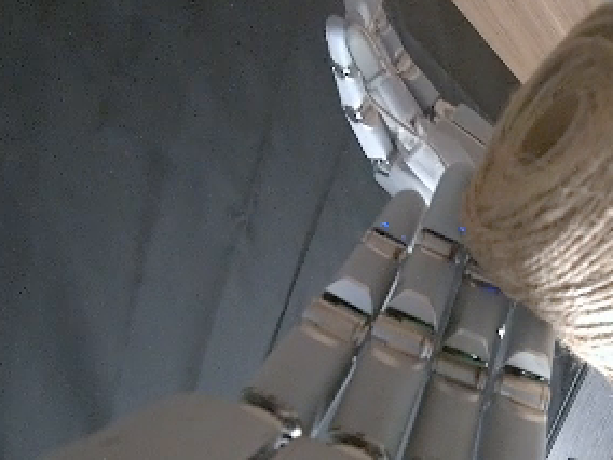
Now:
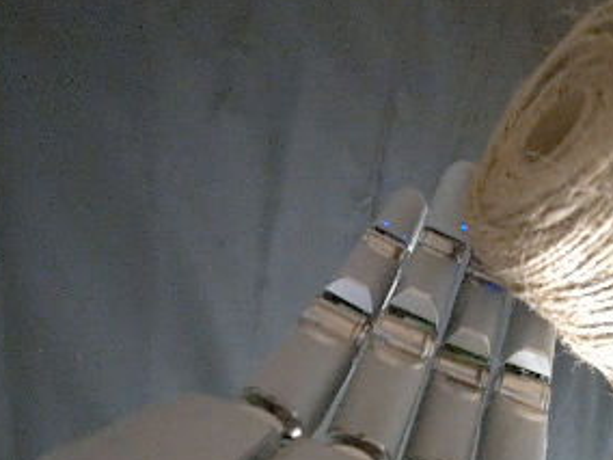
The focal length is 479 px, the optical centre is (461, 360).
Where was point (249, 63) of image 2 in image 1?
[135, 92]
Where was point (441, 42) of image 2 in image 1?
[312, 92]
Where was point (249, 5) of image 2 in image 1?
[136, 45]
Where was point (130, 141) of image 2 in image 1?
[16, 145]
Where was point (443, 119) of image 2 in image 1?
[316, 155]
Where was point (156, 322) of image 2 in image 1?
[31, 312]
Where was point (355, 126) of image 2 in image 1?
[234, 152]
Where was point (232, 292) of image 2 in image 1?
[110, 289]
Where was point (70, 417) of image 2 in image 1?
out of view
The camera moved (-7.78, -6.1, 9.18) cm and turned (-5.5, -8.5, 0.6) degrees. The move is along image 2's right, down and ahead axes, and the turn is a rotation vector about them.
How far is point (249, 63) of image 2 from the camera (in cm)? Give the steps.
Match in image 1: (135, 92)
Lens distortion: small, but non-square pixels can throw off triangulation
Estimated depth ~ 40.8 cm
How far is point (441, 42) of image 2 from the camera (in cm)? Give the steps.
Match in image 1: (312, 92)
Lens distortion: small, but non-square pixels can throw off triangulation
Estimated depth ~ 47.6 cm
